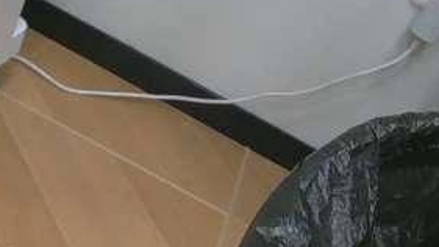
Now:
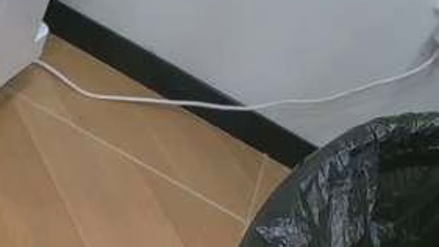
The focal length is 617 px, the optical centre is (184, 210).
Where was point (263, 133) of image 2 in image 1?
[244, 126]
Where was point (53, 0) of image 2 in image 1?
out of view
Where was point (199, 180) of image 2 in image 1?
[180, 174]
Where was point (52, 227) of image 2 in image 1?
[31, 222]
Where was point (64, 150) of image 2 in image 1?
[44, 146]
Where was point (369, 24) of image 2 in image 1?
[347, 16]
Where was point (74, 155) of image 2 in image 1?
[54, 150]
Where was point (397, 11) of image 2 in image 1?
[374, 3]
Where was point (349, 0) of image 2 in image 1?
out of view
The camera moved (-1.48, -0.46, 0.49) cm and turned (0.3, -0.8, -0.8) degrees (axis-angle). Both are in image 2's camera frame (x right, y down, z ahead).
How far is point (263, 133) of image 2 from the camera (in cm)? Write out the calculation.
Same point in image 1: (244, 126)
Lens distortion: small
Without the rotation = (244, 126) rotated by (-0.3, 0.8, 0.8) degrees = (254, 130)
Parallax in x = 254 - 263 = -9 px, too small to triangulate
Depth ≈ 106.2 cm
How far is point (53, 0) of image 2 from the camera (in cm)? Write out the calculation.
Same point in image 1: out of view, so can't triangulate
Depth ≈ 104.0 cm
